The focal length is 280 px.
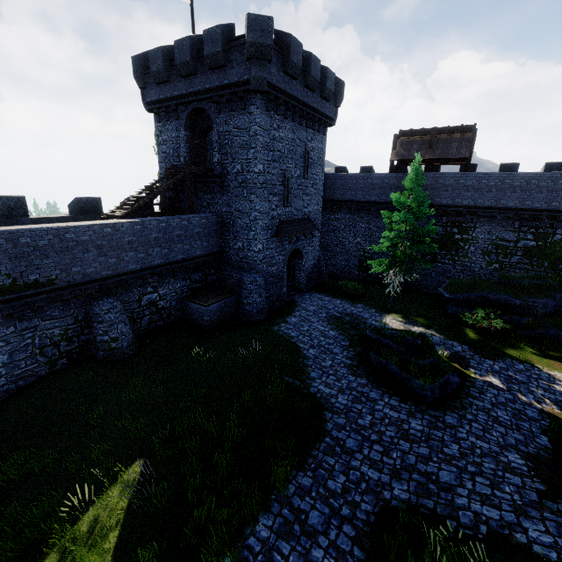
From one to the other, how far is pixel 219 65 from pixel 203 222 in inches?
351

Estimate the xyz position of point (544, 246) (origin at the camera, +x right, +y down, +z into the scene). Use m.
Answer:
(20.16, -2.65, 21.47)

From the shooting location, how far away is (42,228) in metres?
11.4

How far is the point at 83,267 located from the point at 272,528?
12600 millimetres

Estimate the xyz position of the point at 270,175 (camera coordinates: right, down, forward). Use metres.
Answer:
(-0.66, -6.91, 18.36)

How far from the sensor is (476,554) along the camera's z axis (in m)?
5.75

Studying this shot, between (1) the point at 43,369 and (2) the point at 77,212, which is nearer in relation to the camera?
(1) the point at 43,369

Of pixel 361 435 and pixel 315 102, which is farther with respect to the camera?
pixel 315 102

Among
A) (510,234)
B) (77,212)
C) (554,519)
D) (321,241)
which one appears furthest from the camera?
(321,241)

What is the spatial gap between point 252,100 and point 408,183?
36.7 ft

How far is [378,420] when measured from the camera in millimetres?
10516

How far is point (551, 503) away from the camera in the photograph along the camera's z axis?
22.8 ft

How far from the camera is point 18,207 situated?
45.4 ft

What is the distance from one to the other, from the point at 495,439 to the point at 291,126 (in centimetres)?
1983

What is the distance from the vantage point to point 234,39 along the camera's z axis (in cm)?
1546

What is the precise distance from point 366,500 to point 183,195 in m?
20.9

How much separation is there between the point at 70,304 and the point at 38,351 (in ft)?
7.73

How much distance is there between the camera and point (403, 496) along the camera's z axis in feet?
25.6

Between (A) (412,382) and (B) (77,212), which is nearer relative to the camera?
(A) (412,382)

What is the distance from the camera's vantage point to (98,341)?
13.8 metres

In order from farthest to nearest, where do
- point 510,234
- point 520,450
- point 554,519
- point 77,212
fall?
1. point 510,234
2. point 77,212
3. point 520,450
4. point 554,519

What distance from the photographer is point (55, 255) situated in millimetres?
11906

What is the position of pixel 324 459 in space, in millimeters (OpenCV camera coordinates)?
(1402, 5763, 9062)
